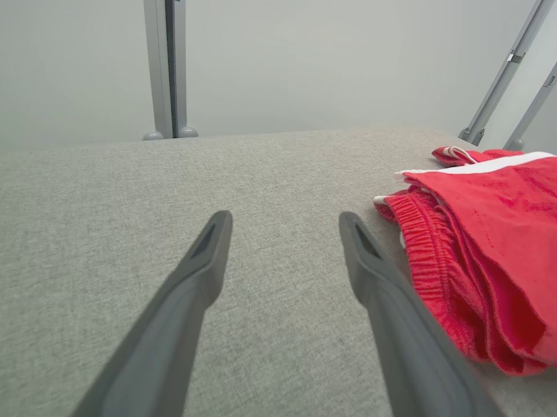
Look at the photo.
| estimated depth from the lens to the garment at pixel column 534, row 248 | 149 mm |
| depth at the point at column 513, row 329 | 122 mm |
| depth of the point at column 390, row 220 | 220 mm |
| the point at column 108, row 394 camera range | 54 mm |
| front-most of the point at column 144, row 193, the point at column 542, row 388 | The point at column 542, row 388 |
